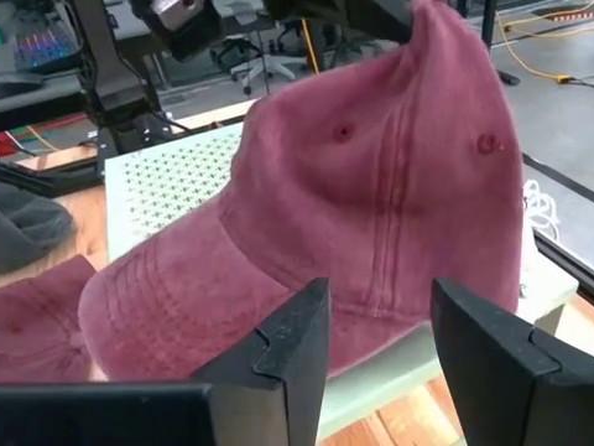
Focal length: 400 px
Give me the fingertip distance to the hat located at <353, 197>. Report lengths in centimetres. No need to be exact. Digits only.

7

